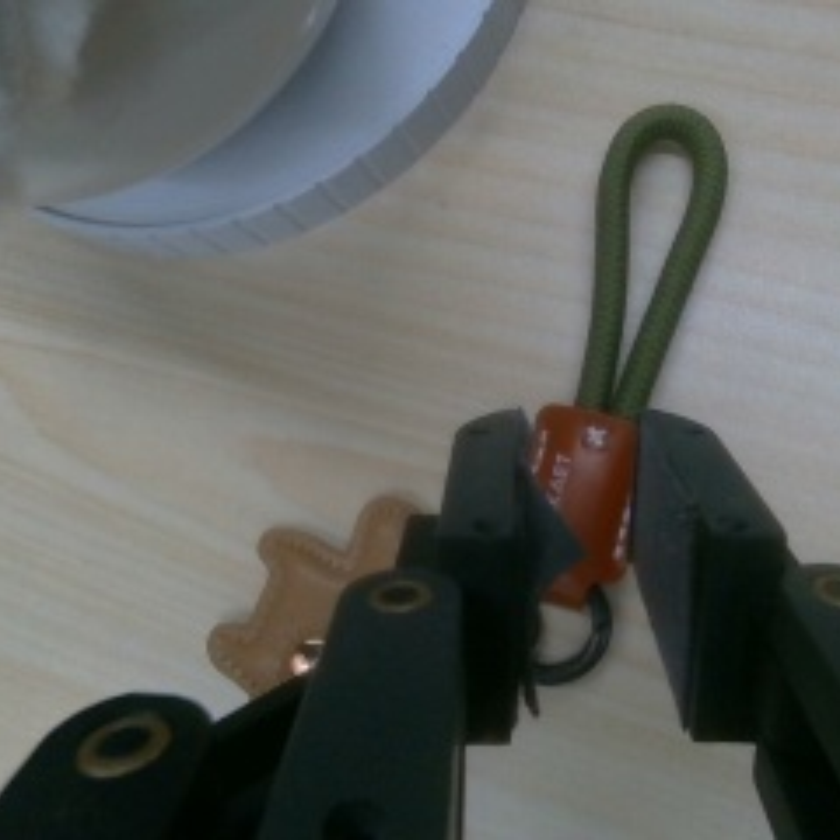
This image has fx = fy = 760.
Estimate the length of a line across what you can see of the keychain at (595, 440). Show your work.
True size ≈ 12.7 cm
Edges: (536, 671), (683, 105)
Size in the image = sqrt((683 - 536)^2 + (671 - 105)^2) = 585 px
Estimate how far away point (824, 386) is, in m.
0.161
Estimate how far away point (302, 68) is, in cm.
16.7
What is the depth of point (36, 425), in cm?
19.1
